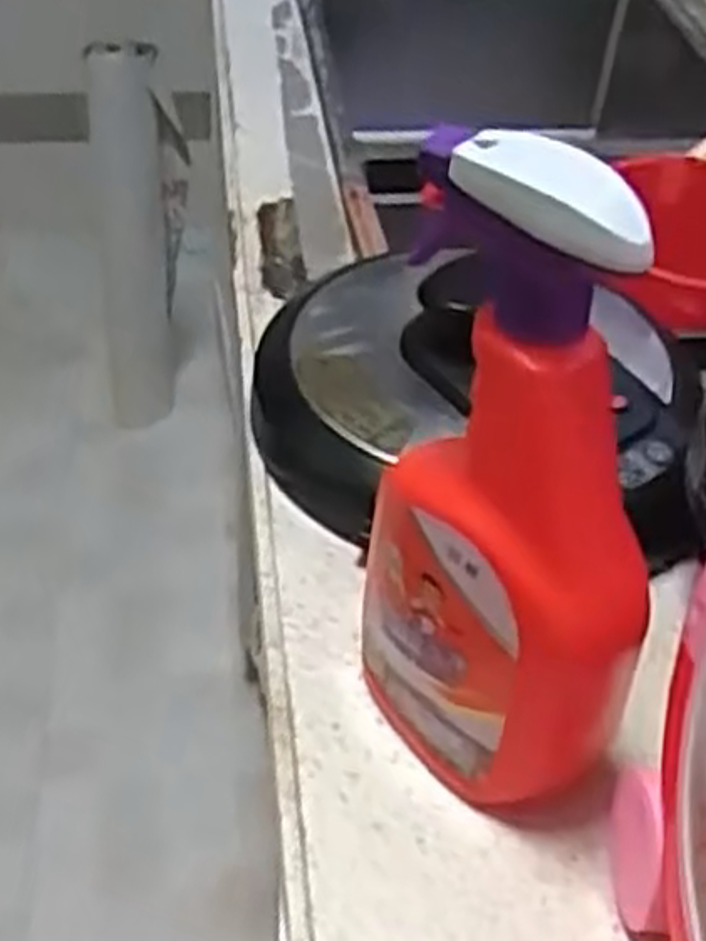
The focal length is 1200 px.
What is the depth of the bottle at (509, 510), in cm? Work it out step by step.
Endpoints: (509, 129), (505, 809)
Actual size ≈ 26.3 cm
Size in pixels = sqrt((509 - 505)^2 + (809 - 129)^2) = 680 px
Depth = focal length * actual size / size in pixels = 1200 * 26.3 / 680 = 46.4 cm
